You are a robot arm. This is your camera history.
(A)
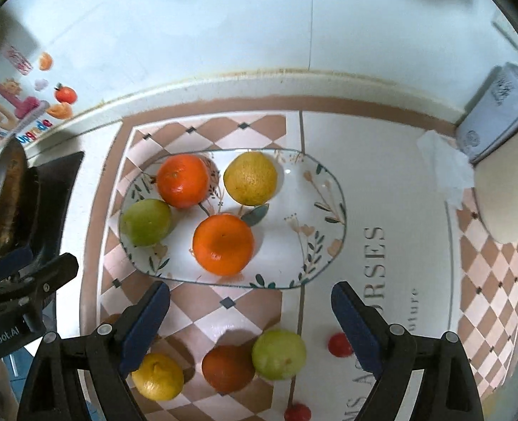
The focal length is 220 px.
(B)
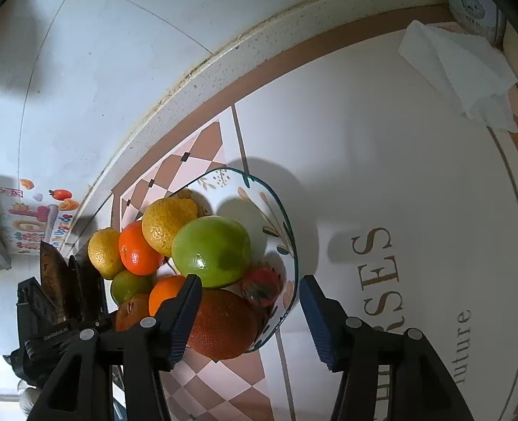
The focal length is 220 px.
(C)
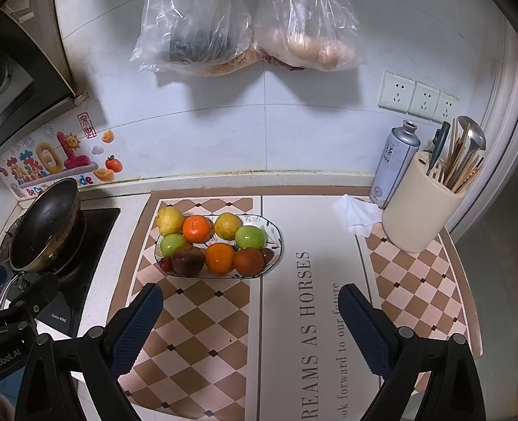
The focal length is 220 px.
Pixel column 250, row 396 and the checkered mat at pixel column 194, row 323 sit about 17 cm from each other.
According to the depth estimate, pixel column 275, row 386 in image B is 15 cm from the camera.
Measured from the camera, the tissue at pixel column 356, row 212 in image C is 51 cm away.
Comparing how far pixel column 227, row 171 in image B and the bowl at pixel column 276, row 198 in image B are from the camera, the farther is pixel column 227, row 171 in image B.
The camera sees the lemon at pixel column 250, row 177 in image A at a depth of 21 cm.
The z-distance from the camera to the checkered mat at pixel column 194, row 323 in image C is 36 cm.
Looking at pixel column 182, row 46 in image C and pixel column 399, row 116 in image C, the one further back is pixel column 399, row 116 in image C.
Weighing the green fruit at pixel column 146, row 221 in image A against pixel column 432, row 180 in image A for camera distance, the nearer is the green fruit at pixel column 146, row 221 in image A.
